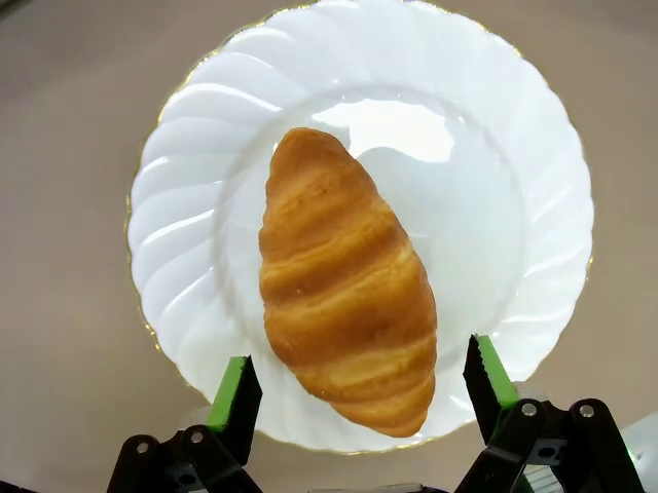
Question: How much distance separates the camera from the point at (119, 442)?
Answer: 20.5 centimeters

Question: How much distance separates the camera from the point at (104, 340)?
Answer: 18.0 centimeters

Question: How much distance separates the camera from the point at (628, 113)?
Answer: 15.5 centimeters

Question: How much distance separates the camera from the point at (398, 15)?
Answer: 12.8 centimeters

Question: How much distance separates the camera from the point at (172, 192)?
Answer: 14.7 centimeters

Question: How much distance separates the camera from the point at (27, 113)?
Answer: 14.0 centimeters

